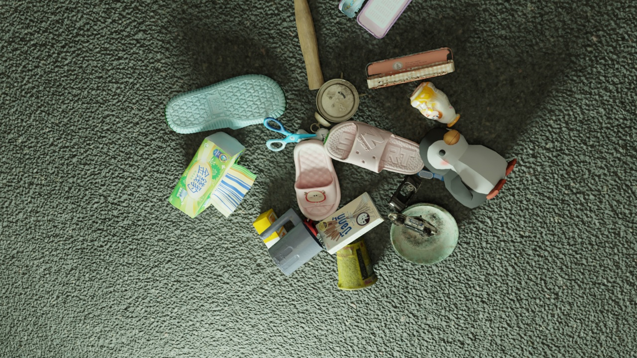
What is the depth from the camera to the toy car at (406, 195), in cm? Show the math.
Edge pixels: (417, 176), (394, 210)
Real size parallel to the image plane ≈ 9.4 cm
Apparent size = √((417 - 394)² + (210 - 176)²) = 41 px
Focal length ≈ 460 px
Depth = focal length × real size / apparent size = 460 × 9.4 / 41 = 105.5 cm
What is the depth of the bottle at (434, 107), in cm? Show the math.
Edge pixels: (416, 87), (456, 122)
Real size parallel to the image plane ≈ 11.4 cm
Apparent size = √((456 - 416)² + (122 - 87)²) = 53 px
Depth = focal length × real size / apparent size = 460 × 11.4 / 53 = 98.9 cm
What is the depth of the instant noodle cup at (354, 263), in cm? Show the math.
Edge pixels: (349, 243), (365, 287)
Real size parallel to the image plane ≈ 11.3 cm
Apparent size = √((365 - 349)² + (287 - 243)²) = 47 px
Depth = focal length × real size / apparent size = 460 × 11.3 / 47 = 110.6 cm
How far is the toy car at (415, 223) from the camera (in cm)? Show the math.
Edge pixels: (389, 213), (436, 232)
Real size parallel to the image plane ≈ 11.4 cm
Apparent size = √((436 - 389)² + (232 - 213)²) = 51 px
Depth = focal length × real size / apparent size = 460 × 11.4 / 51 = 102.8 cm
